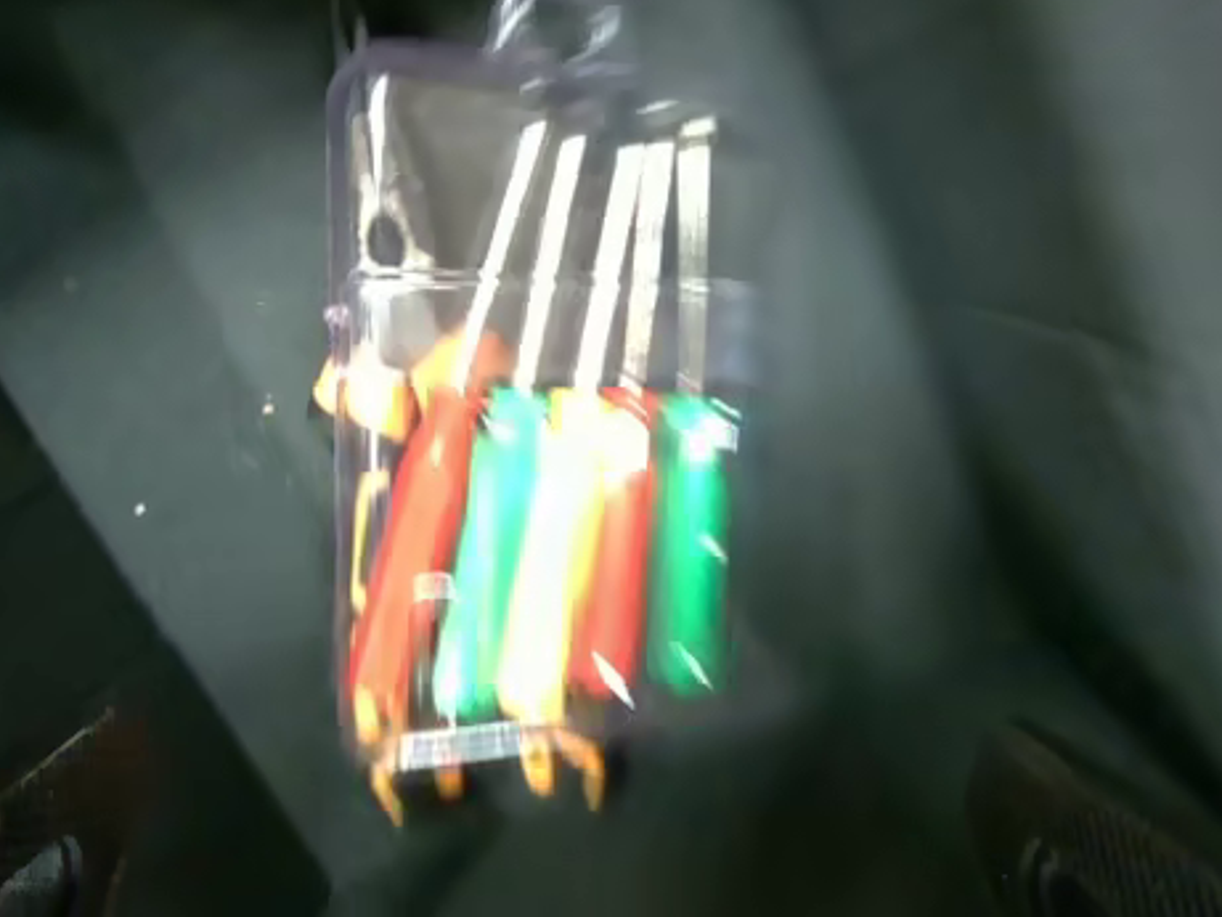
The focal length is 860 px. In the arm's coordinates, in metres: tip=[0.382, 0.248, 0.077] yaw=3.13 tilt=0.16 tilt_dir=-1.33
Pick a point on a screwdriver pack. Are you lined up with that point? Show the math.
Screwdriver pack: pixel (539, 441)
Spot straight below the gripper: (567, 555)
Offset right in the picture ≈ -0.005 m
Offset up in the picture ≈ 0.019 m
Picture right, in the arm's axes = (cos(yaw), sin(yaw)) = (cos(3.13), sin(3.13)) = (-1.000, 0.012)
Picture up, in the arm's axes = (-sin(yaw), cos(yaw)) = (-0.012, -1.000)
Move = offset right * picture right + offset up * picture up = -0.005 * (-1.000, 0.012) + 0.019 * (-0.012, -1.000) = (0.005, -0.019) m
Goal = tip + move = (0.382, 0.248) + (0.005, -0.019) = (0.387, 0.229) m
Length of the move = sqrt(0.005^2 + (-0.019)^2) = 0.01965 m
Lined up (within 0.02 m)? 0.01965 < 0.02, so yes
